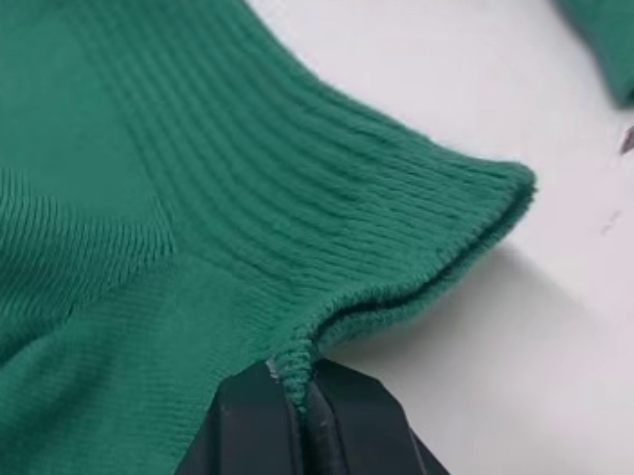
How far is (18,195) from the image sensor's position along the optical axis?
0.120 meters

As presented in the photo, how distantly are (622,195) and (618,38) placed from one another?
0.032 metres

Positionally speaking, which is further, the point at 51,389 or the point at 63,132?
the point at 63,132

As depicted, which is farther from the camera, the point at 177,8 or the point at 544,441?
the point at 177,8

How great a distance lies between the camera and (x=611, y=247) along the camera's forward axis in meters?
0.127

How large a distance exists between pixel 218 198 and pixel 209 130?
0.016 metres

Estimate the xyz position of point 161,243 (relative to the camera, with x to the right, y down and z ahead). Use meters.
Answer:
(-0.027, 0.001, 0.119)

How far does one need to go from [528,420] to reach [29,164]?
0.318ft

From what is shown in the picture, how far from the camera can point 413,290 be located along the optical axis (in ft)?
0.349

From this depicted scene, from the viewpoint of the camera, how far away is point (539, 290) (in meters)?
0.120

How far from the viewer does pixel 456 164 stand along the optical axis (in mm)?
117

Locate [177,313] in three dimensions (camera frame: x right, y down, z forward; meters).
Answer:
(-0.023, 0.012, 0.112)

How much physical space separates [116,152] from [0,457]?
0.197ft

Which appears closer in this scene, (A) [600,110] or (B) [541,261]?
(B) [541,261]

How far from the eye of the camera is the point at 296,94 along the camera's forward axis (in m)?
0.132

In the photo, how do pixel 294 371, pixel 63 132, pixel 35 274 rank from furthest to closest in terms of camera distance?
1. pixel 63 132
2. pixel 35 274
3. pixel 294 371

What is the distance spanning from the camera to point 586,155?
5.42 inches

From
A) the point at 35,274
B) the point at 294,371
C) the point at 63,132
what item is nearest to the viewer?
the point at 294,371

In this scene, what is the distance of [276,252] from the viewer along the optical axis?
0.115 metres

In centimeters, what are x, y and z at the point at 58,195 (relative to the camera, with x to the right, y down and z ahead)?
(-4.6, -0.8, 12.2)

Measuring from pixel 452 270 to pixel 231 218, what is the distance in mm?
38

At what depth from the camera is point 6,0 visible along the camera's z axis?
15.3cm
